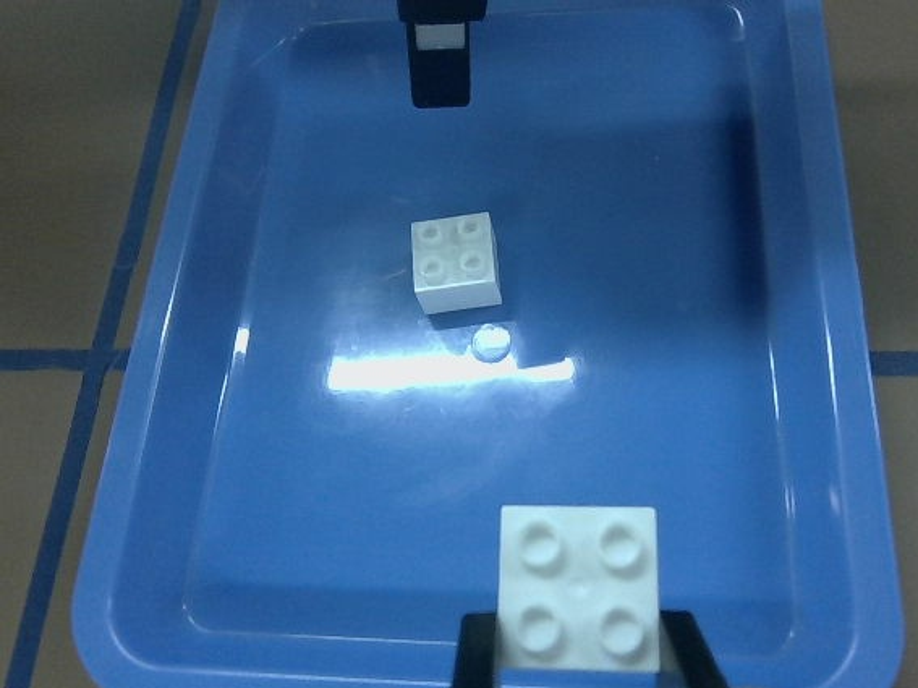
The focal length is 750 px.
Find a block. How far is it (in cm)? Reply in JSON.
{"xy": [577, 598], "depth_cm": 14.7}
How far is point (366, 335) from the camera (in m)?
0.304
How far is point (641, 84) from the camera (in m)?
0.334
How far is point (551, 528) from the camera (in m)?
0.149
